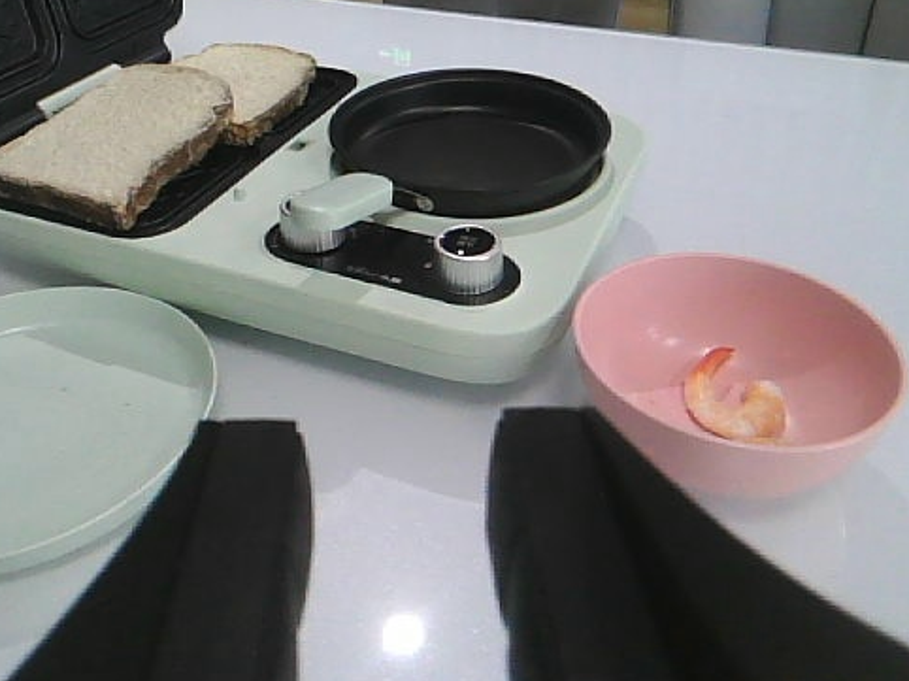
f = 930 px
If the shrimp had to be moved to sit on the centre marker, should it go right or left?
left

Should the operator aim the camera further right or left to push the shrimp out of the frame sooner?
left

